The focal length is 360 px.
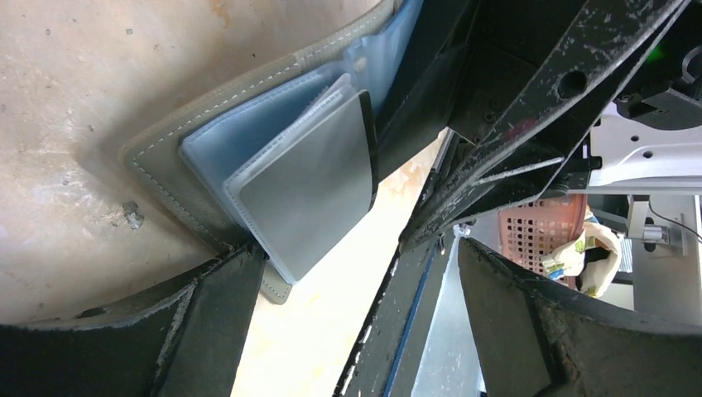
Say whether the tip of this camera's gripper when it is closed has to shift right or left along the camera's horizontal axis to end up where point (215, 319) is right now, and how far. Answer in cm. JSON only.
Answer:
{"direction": "left", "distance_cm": 4.1}

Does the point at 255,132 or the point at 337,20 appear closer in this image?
the point at 255,132

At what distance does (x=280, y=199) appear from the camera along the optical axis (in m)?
0.119

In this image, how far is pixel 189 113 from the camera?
0.337 ft

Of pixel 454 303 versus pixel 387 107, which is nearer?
pixel 387 107

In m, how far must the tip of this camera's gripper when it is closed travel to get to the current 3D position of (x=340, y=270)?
0.078

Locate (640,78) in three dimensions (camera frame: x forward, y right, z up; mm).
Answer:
(206, 165, 70)

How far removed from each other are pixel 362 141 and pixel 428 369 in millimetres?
317

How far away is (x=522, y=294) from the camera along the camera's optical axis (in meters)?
0.089

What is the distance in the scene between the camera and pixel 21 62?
0.279ft

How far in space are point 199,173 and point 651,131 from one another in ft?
1.332

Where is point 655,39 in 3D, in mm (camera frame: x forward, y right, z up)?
(112, 94, 50)

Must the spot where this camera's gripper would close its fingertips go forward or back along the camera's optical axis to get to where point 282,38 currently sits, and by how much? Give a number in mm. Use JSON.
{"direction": "forward", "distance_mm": 20}

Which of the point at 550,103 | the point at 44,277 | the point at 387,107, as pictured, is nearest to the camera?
the point at 44,277

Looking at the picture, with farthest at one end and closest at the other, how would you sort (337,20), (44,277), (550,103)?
(337,20), (550,103), (44,277)

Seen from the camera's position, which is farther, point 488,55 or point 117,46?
point 488,55

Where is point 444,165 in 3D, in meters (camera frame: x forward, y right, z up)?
(0.411, 0.100, 0.038)

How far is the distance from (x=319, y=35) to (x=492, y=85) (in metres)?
0.097

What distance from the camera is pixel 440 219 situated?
0.138 metres

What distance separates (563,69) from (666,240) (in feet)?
3.398

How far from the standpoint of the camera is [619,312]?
73 mm

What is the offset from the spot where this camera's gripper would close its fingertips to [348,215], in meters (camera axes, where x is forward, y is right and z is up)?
(0.012, -0.004, 0.012)

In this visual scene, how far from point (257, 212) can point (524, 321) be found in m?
0.082

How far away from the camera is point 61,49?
3.62 inches

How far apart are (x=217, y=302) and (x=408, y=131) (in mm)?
101

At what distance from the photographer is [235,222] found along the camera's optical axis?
127 mm

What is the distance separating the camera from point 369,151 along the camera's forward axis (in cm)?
14.1
